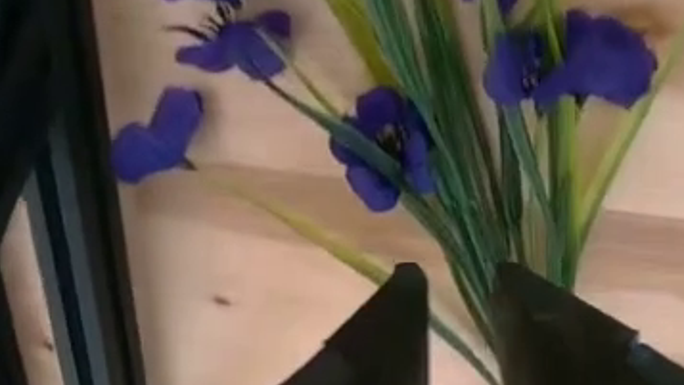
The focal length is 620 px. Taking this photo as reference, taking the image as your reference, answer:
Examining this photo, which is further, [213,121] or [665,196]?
[213,121]

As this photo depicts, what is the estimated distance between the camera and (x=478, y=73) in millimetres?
166

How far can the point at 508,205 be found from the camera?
0.577 feet

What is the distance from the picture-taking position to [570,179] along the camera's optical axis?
16.9cm

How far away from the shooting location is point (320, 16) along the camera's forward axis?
6.87 inches

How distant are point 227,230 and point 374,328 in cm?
15.5

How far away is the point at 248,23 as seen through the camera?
18.4 centimetres

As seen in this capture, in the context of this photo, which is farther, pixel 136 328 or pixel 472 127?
pixel 136 328

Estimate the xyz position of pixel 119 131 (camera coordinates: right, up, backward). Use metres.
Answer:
(-0.075, 0.021, -0.217)

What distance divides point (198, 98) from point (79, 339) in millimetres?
113

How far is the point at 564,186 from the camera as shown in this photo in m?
0.17

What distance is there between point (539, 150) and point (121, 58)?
135 mm

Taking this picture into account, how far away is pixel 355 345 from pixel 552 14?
0.380 feet

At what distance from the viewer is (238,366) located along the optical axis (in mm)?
254

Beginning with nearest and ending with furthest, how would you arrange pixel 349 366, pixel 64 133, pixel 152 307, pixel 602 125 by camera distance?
pixel 349 366 < pixel 602 125 < pixel 64 133 < pixel 152 307

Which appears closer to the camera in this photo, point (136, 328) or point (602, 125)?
point (602, 125)

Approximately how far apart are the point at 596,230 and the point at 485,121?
50mm

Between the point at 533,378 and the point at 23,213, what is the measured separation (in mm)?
211

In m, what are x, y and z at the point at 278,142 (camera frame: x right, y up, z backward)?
(-0.020, 0.016, -0.201)

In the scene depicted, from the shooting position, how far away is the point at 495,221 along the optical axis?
179 mm

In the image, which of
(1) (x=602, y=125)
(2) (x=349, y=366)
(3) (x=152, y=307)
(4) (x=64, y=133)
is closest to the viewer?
(2) (x=349, y=366)

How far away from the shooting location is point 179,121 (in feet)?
0.68

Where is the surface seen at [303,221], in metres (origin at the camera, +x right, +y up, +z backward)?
(-0.012, -0.010, -0.213)
